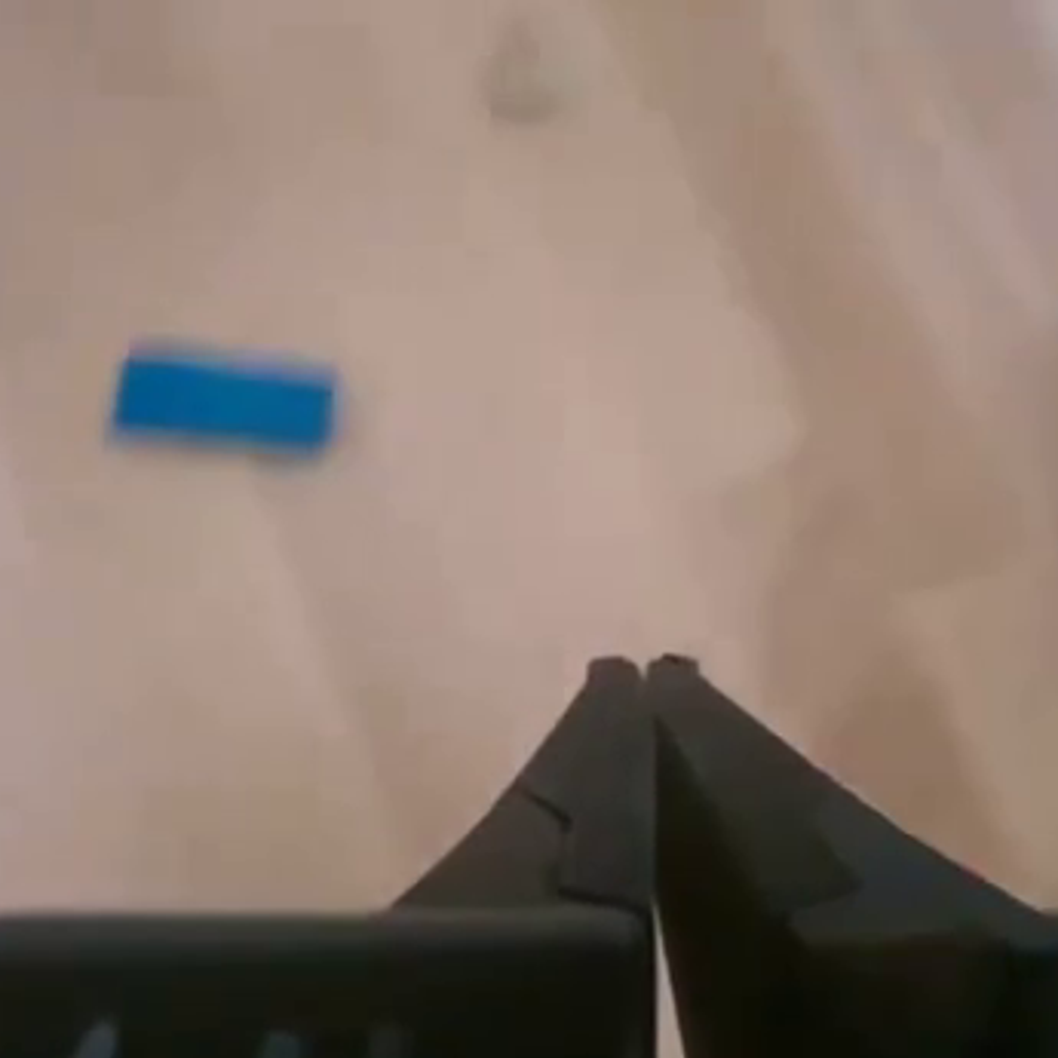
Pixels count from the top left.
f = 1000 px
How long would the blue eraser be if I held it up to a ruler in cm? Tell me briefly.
close to 5.1 centimeters
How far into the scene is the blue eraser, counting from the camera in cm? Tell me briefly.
It's about 23.3 centimeters away.
